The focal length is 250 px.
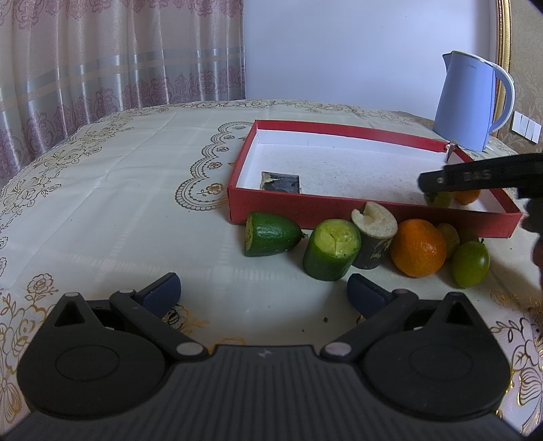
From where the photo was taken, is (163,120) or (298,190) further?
(163,120)

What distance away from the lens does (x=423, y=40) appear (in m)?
0.735

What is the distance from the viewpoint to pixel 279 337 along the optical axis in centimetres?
12.3

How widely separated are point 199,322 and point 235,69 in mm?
1324

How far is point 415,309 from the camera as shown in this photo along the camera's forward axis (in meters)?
0.080

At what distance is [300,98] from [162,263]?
118.4cm

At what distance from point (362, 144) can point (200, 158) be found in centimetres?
21.9

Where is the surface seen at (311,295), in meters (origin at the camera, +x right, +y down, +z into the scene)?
(0.028, 0.048, 0.145)

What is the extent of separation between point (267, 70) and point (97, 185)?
3.732 ft

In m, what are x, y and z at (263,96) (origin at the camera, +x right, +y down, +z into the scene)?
(-0.008, -0.621, 1.218)

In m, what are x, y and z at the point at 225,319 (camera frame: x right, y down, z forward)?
(-0.022, 0.058, 0.131)

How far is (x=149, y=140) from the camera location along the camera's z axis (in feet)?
1.204

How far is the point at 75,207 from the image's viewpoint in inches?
8.53

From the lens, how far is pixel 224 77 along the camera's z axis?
114.4 centimetres

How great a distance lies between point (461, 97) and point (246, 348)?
2.060 feet

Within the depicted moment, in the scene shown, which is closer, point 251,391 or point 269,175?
point 251,391

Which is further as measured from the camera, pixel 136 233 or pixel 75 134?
pixel 75 134

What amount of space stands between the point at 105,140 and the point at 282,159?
0.338 m

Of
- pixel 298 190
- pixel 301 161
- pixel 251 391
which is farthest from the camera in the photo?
pixel 301 161

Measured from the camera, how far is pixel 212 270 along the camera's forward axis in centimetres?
16.1

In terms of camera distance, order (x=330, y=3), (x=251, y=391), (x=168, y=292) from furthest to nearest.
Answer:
(x=330, y=3) > (x=168, y=292) > (x=251, y=391)

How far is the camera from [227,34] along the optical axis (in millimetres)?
1024

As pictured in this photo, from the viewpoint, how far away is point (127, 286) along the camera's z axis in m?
0.144
